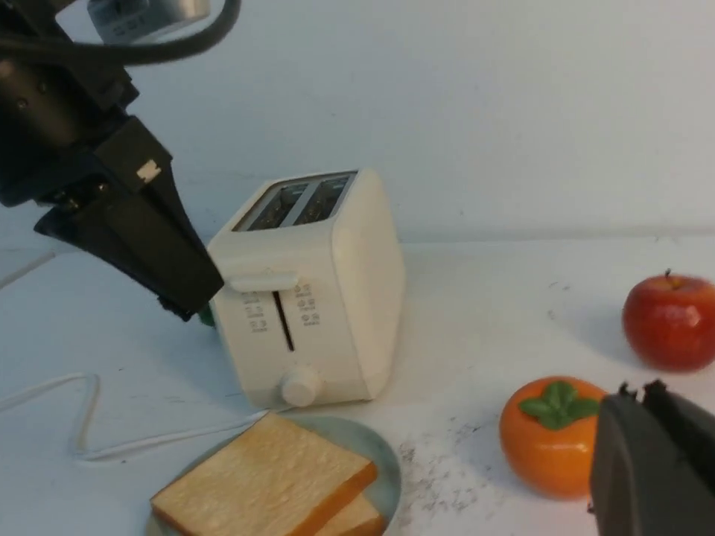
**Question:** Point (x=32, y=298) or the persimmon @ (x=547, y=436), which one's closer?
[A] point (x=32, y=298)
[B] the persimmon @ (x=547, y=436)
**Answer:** B

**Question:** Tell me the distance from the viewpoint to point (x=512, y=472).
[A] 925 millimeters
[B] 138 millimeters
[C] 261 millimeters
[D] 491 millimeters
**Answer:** D

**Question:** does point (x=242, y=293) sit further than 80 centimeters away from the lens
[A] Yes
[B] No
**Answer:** B

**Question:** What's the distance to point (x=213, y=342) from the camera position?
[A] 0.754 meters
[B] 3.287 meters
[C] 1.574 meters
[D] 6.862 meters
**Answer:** A

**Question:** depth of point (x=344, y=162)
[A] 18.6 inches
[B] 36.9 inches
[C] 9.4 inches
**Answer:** B

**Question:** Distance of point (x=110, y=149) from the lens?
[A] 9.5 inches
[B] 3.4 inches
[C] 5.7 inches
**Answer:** A

